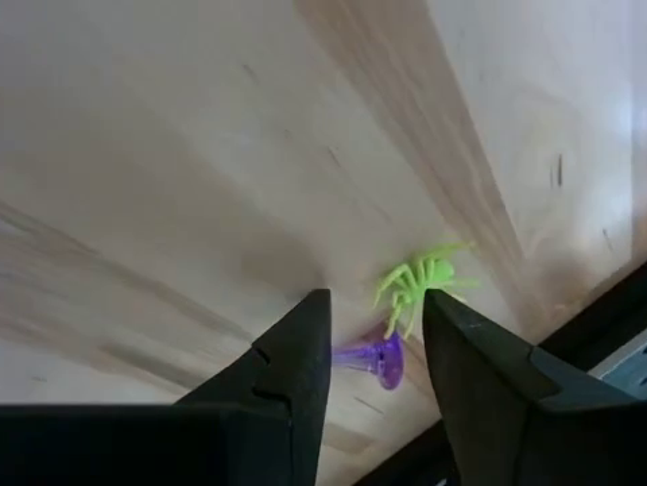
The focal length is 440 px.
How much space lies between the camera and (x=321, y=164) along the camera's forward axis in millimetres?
87

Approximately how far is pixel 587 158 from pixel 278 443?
0.385 ft

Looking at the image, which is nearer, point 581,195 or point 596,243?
point 581,195

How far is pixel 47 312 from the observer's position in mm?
84

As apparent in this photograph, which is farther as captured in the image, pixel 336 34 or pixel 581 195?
pixel 581 195

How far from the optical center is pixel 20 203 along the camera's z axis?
0.231 feet

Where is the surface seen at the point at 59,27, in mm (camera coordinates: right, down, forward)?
(-35, -28, 59)

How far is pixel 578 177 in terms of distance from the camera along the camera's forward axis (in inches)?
4.91

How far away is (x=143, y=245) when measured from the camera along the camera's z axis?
83mm

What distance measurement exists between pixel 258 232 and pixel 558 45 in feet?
0.25

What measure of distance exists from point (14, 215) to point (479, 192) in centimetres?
9.8

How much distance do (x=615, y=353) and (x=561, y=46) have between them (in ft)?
0.46

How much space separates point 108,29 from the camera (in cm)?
6.1

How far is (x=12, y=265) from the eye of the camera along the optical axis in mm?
76

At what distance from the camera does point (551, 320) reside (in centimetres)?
17.8

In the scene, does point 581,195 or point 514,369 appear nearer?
point 514,369

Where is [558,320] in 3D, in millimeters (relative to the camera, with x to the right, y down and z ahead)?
(101, 33, 181)

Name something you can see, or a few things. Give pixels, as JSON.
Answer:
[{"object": "yellow-green spider", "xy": [419, 282]}]
